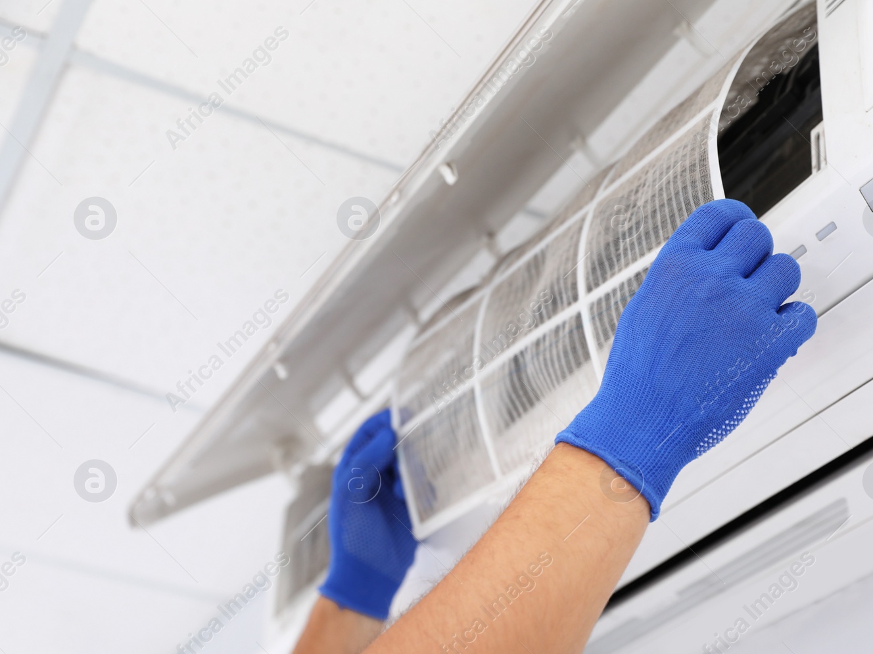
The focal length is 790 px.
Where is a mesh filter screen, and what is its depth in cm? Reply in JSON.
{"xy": [544, 322], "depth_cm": 49.1}
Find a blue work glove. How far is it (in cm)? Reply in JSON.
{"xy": [695, 348], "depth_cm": 41.3}
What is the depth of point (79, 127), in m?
0.608
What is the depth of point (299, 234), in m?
0.694
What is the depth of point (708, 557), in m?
0.516
